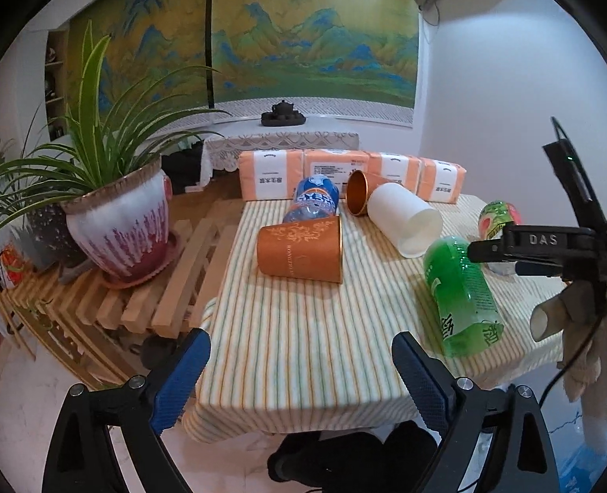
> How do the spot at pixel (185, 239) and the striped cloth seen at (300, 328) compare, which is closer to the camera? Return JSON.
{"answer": "striped cloth seen at (300, 328)"}
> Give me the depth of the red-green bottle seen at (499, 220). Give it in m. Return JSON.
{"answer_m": 0.261}
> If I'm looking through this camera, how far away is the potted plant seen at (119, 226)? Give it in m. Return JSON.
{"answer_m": 0.210}
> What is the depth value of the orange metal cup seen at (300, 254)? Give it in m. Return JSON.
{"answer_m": 0.227}
